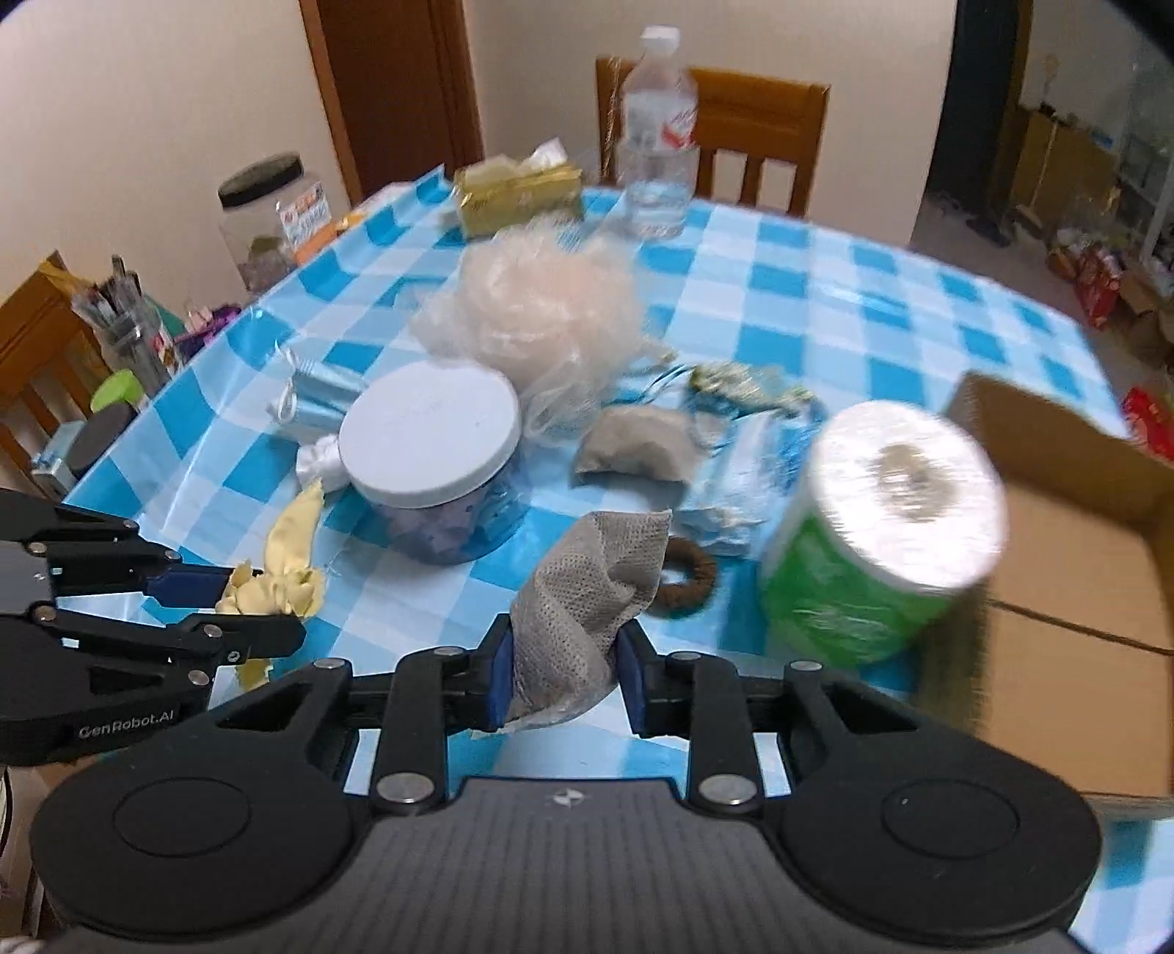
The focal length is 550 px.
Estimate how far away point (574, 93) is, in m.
1.698
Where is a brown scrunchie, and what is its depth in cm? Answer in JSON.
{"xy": [682, 555], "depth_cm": 29.0}
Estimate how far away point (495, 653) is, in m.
0.111
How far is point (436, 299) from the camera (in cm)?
31.1
